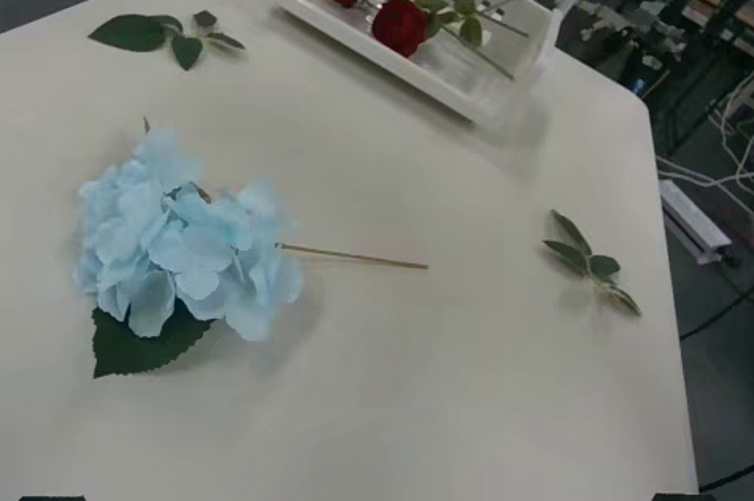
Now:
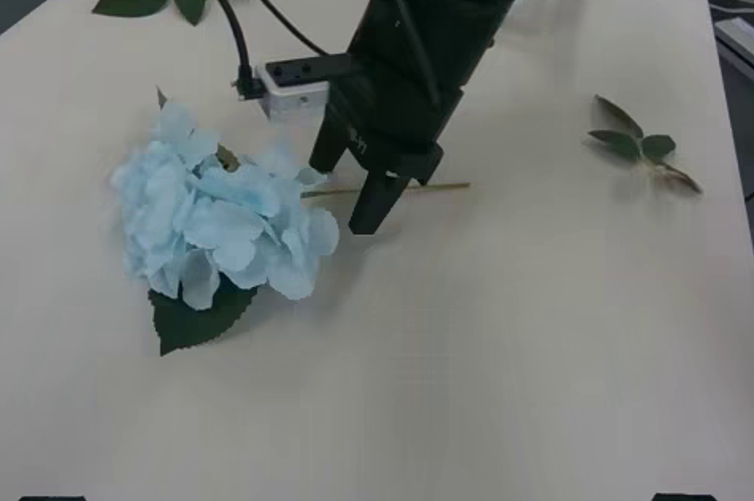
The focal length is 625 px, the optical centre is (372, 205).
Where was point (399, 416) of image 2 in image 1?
[332, 482]
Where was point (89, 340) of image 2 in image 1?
[19, 348]
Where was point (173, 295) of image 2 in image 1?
[120, 317]
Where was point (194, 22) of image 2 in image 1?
[186, 68]
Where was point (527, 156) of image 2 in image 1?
[485, 252]
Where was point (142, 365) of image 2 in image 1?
[71, 384]
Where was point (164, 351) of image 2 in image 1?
[97, 374]
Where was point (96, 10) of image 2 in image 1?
[92, 36]
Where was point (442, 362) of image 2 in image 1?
[382, 434]
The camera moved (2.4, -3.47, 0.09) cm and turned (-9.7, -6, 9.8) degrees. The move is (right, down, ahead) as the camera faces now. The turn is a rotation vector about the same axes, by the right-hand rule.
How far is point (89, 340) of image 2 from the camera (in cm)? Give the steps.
Same point in image 1: (19, 348)
Lens distortion: small
Corrected for the turn = (19, 348) rotated by (9.7, 6, -9.8) degrees = (128, 284)
Shift in y = 284 − 340 = -56 px
Pixels from centre = 284 − 205 = 79 px
Depth = (focal length × move down − pixels from centre × move ahead) ÷ shift = (625 × (-3.47) − 79 × 0.09) ÷ (-56) = (-2168.75 − 7.11) ÷ (-56) = -2175.86 ÷ (-56) = 38.9 cm
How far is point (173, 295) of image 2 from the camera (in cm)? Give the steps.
Same point in image 1: (120, 317)
Lens distortion: small
Corrected for the turn = (120, 317) rotated by (9.7, 6, -9.8) degrees = (210, 242)
Shift in y = 242 − 295 = -53 px
Pixels from centre = 242 − 205 = 37 px
Depth = (focal length × move down − pixels from centre × move ahead) ÷ shift = (625 × (-3.47) − 37 × 0.09) ÷ (-53) = (-2168.75 − 3.33) ÷ (-53) = -2172.08 ÷ (-53) = 41.0 cm
